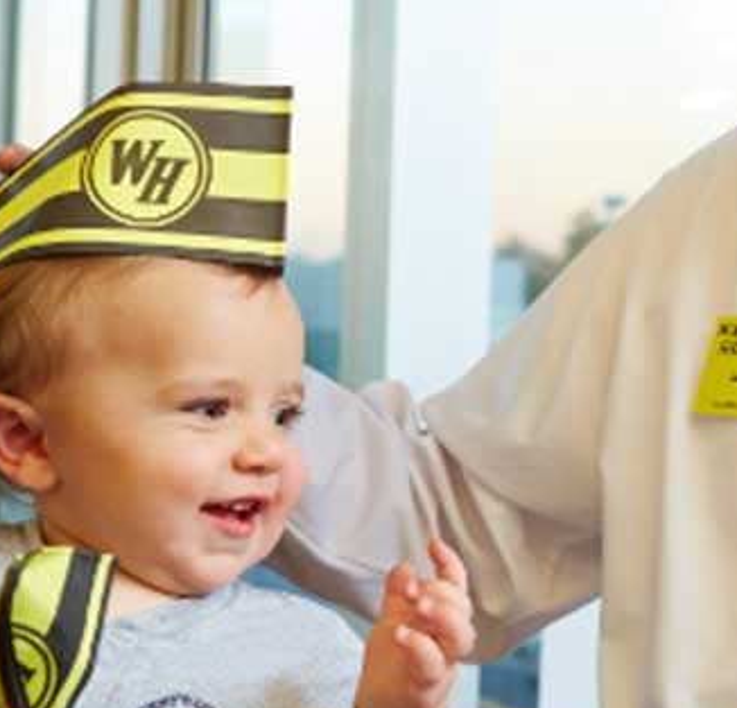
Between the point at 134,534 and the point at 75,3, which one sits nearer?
the point at 134,534

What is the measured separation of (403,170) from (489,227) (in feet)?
0.47

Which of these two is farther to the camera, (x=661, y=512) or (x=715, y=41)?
(x=715, y=41)

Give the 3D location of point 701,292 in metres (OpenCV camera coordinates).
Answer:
(0.27, -0.05, 1.85)

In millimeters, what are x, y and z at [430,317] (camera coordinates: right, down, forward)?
(78, -46, 2878)

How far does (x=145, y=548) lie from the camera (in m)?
1.65

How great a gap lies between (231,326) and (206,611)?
0.21m

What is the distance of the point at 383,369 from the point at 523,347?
856 mm

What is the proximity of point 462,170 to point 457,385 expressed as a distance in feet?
2.77

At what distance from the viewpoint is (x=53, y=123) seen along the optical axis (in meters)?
4.23

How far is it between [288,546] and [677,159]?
131 centimetres

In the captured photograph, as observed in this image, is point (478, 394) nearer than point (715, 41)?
Yes

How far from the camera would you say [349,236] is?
118 inches

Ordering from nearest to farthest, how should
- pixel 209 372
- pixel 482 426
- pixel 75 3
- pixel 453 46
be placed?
pixel 209 372
pixel 482 426
pixel 453 46
pixel 75 3

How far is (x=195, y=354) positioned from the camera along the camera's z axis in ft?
5.34

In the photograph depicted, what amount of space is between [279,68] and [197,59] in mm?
449

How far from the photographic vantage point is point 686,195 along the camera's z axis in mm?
1923

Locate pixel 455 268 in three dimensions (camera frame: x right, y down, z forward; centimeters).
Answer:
(11, -11, 288)

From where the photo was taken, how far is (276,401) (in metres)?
1.68

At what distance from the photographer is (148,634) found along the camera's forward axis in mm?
1636

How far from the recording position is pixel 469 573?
80.3 inches

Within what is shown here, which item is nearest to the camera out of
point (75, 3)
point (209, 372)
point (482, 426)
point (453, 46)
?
point (209, 372)

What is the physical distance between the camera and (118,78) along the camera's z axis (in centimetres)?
407
